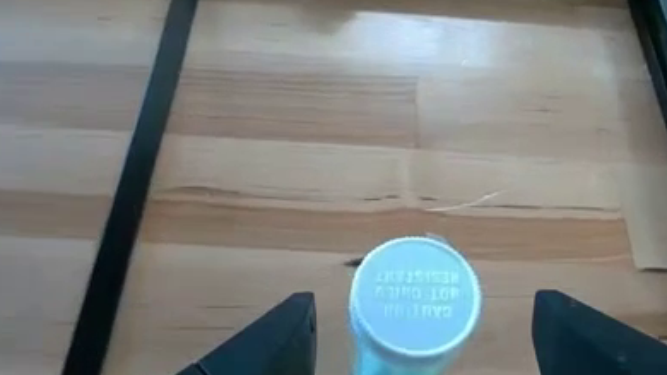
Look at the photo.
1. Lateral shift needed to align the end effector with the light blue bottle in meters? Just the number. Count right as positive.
-0.005
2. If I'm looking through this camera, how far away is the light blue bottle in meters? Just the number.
0.110
